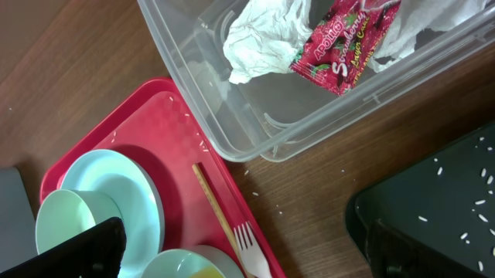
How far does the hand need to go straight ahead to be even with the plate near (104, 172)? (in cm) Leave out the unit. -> 21.5
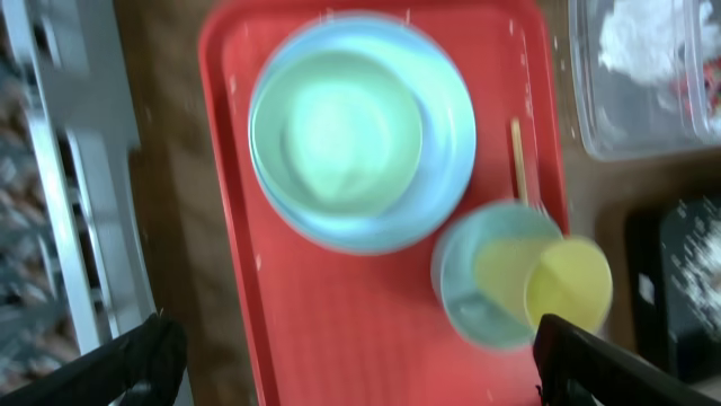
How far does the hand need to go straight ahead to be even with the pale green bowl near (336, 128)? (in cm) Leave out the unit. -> 22.7
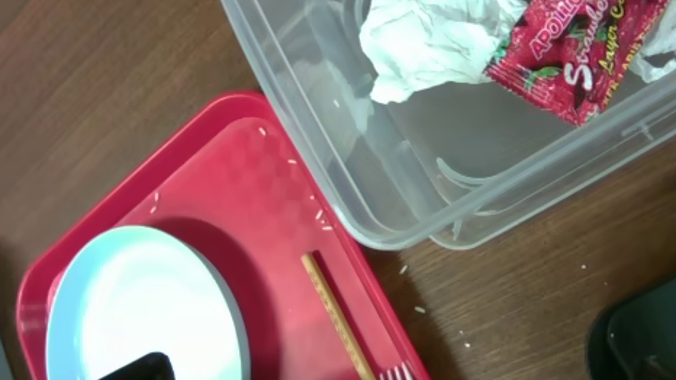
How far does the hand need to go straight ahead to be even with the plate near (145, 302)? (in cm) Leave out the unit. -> 20.3
